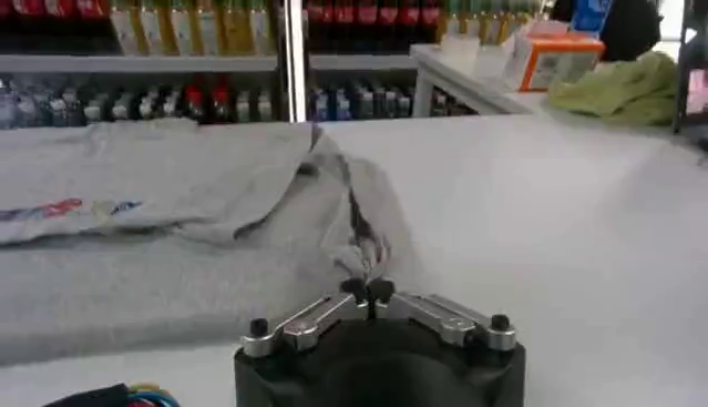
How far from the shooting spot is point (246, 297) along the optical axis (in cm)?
22.9

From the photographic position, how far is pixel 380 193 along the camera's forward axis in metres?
0.34

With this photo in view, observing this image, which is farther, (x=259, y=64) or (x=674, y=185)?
(x=259, y=64)

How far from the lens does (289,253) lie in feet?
0.85

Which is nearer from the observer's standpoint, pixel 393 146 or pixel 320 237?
pixel 320 237

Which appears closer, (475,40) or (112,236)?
(112,236)

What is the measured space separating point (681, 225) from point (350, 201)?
297 mm

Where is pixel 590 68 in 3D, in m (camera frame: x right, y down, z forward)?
(0.436, -0.249, 0.669)

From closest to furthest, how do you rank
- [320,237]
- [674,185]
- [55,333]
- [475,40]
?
1. [55,333]
2. [320,237]
3. [674,185]
4. [475,40]

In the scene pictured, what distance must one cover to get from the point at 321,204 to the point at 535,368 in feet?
0.64

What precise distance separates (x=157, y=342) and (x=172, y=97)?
1.19m

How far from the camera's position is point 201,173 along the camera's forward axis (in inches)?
13.94

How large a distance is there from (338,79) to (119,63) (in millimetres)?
699

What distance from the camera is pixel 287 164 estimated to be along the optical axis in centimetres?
35.8

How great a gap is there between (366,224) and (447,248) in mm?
66

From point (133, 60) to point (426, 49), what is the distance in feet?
2.66

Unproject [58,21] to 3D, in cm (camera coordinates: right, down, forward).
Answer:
(-77.7, -47.6, 97.4)

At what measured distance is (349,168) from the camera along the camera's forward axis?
0.35m

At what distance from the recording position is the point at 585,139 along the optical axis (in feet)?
1.60

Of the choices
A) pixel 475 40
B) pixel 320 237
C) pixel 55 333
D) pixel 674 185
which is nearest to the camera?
pixel 55 333

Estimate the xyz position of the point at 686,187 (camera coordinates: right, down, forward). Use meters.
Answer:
(0.355, -0.017, 0.383)

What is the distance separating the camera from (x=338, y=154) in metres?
0.38

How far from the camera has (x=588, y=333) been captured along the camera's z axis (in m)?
0.22
